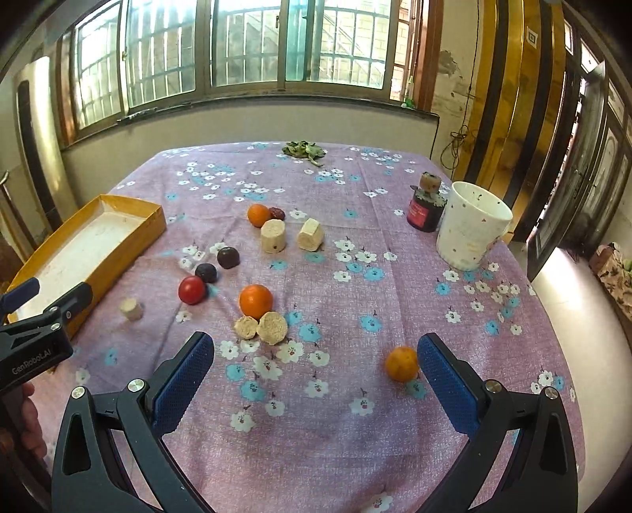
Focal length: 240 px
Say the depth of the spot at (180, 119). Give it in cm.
108.2 cm

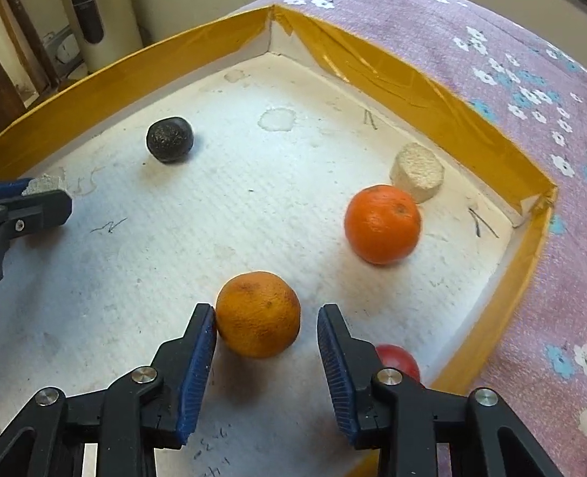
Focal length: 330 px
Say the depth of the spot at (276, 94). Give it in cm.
20.6 cm

